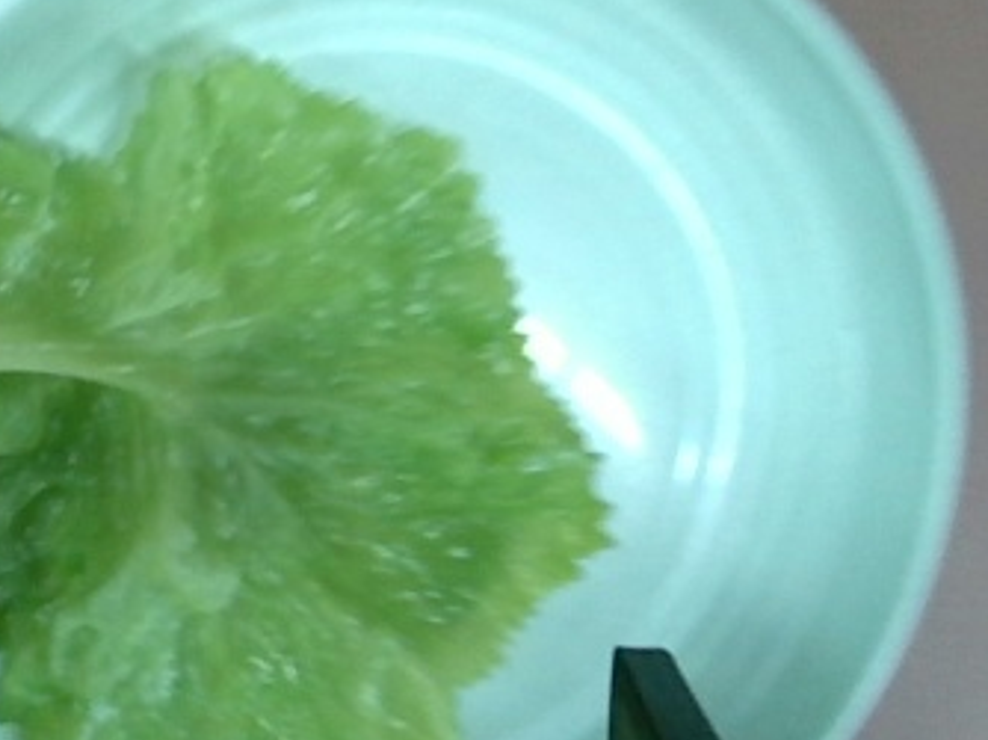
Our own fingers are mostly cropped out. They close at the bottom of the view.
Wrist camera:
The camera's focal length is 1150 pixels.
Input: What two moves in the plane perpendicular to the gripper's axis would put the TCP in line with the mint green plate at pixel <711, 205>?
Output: right: 0.077 m, then up: 0.071 m
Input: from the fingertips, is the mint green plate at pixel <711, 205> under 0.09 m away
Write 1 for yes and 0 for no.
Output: 0
